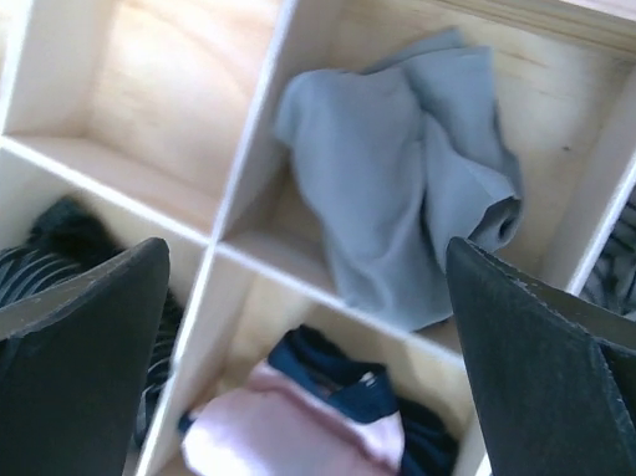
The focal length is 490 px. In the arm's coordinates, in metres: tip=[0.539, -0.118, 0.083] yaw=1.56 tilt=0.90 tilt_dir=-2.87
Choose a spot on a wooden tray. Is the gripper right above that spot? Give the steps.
Wooden tray: pixel (118, 29)
Spot straight below the gripper: (318, 244)
Offset right in the image ≈ -0.112 m
Offset up in the image ≈ 0.090 m
Image right, in the arm's axes = (cos(yaw), sin(yaw)) = (cos(1.56), sin(1.56)) = (0.011, 1.000)
Image up, in the arm's axes = (-sin(yaw), cos(yaw)) = (-1.000, 0.011)
Move = offset right * image right + offset up * image up = -0.112 * (0.011, 1.000) + 0.090 * (-1.000, 0.011) = (-0.091, -0.111) m
Target = tip + move = (0.539, -0.118) + (-0.091, -0.111) = (0.448, -0.229) m
Length of the move = sqrt((-0.091)^2 + (-0.111)^2) = 0.144 m
Lined up (within 0.02 m)? 0.144 >= 0.02, so no
